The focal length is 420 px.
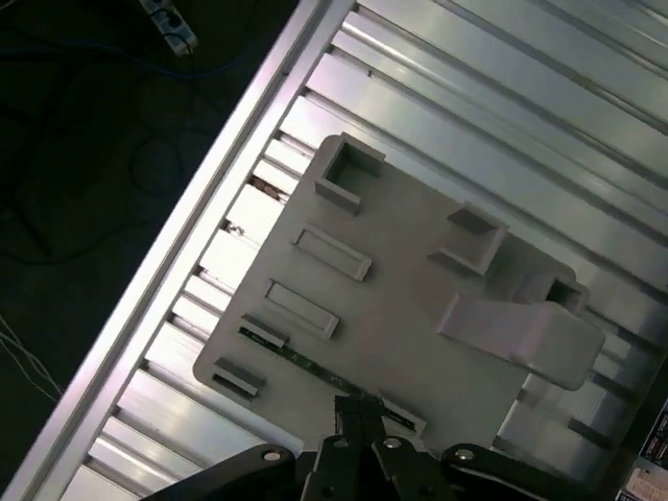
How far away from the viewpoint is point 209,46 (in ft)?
3.785

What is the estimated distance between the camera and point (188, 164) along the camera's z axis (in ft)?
3.709

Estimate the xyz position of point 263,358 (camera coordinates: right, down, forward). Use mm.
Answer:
(-50, 73, 299)

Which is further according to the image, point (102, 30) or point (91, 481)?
point (102, 30)

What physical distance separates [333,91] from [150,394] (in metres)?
0.267

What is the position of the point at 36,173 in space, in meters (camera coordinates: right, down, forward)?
(-0.813, -0.228, 1.123)

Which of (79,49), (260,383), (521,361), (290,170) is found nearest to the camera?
(521,361)

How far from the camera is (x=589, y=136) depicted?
0.321 m

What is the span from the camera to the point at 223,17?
1161mm

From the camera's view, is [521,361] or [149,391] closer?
[521,361]

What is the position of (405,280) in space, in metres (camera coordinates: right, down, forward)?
(0.054, 0.017, 0.303)

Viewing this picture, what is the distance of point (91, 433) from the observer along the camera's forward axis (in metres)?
0.300

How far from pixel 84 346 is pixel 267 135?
1.054m

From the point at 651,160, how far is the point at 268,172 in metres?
0.298

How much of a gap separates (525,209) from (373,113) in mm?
138

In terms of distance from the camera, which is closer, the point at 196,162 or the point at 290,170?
the point at 290,170

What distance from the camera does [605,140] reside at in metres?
0.320

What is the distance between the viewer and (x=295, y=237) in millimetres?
292

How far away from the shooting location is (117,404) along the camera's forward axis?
30.3 cm

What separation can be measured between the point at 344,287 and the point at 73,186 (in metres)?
1.111

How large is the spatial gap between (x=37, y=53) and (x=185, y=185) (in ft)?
1.595

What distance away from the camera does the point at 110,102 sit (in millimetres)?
1136

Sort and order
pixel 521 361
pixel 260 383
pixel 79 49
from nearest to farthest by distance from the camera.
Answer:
1. pixel 521 361
2. pixel 260 383
3. pixel 79 49
